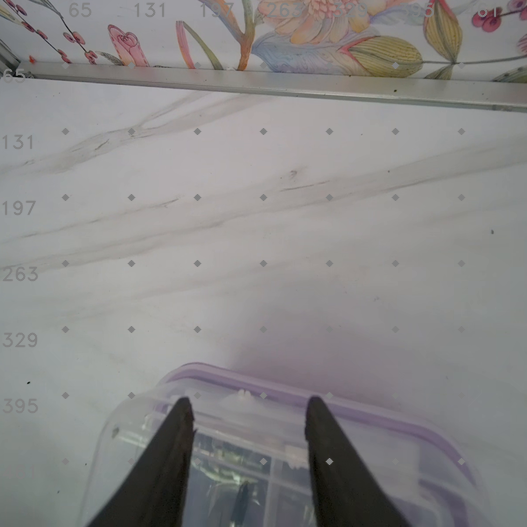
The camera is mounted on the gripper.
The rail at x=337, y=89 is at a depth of 292 mm.
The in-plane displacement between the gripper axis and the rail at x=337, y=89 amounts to 95 mm right and 88 mm up.
